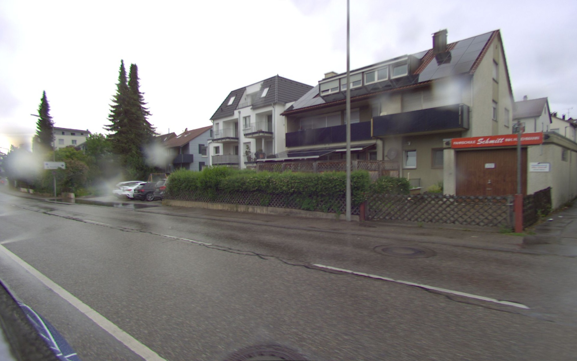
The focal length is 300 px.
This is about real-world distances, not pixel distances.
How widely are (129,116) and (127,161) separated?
241 inches

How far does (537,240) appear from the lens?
6.86m

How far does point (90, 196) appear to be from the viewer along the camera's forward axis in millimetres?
31675

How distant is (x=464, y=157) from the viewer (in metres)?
12.8

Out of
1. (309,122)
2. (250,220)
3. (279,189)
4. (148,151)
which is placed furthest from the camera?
(148,151)

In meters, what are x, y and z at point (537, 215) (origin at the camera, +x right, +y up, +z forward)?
(7.19, -0.99, 8.50)

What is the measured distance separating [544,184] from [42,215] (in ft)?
73.8

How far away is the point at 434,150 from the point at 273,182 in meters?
11.0

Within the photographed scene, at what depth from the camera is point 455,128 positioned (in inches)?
644

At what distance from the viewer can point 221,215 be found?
13.4m

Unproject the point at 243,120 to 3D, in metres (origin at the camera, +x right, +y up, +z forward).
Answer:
(-4.51, 6.41, 33.60)

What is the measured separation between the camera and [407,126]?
17592 mm

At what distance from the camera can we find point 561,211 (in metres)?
10.5

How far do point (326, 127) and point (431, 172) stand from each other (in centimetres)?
841

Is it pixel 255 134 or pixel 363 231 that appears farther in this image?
pixel 255 134

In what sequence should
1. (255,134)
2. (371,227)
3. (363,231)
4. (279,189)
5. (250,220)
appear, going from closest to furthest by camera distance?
(371,227)
(363,231)
(250,220)
(279,189)
(255,134)

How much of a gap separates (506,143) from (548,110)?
1868 inches

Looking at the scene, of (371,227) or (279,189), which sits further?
(279,189)

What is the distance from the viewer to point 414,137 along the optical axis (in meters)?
18.6

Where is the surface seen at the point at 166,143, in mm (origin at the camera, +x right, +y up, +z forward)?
(-20628, 6186, 52536)

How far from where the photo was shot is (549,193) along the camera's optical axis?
10.5 m

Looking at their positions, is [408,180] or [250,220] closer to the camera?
[250,220]

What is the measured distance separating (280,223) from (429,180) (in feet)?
38.4
